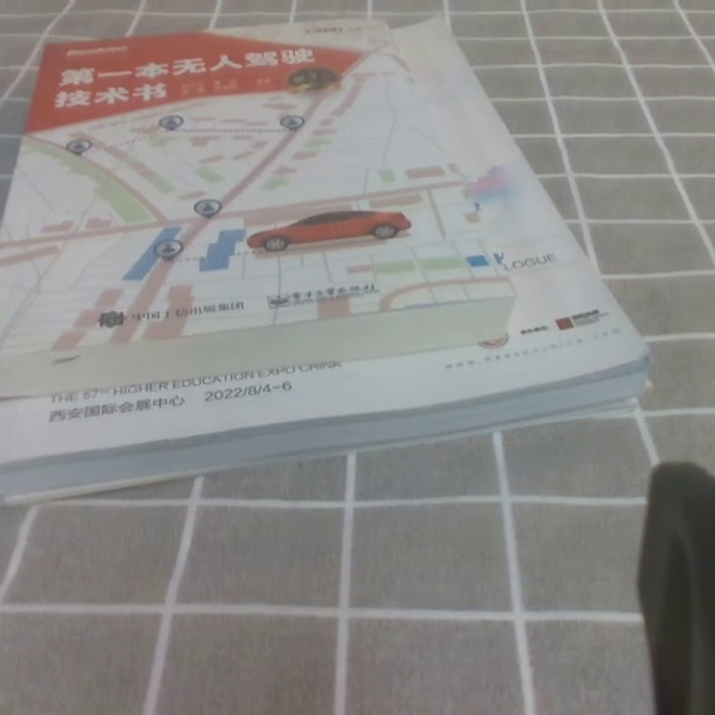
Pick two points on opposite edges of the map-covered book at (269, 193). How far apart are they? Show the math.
Real size ≈ 19.8 cm
Opposite edges: (2, 224), (496, 168)
Apparent size = sqrt((496 - 2)^2 + (224 - 168)^2) = 497 px
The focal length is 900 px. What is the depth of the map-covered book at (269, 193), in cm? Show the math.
Distance = focal length * real size / apparent size = 900 * 19.8 / 497 = 35.9 cm
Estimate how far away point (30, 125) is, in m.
0.386
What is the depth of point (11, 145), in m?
0.445
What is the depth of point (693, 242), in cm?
37.9
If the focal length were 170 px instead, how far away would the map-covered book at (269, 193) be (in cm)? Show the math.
Distance = focal length * real size / apparent size = 170 * 19.8 / 497 = 6.8 cm
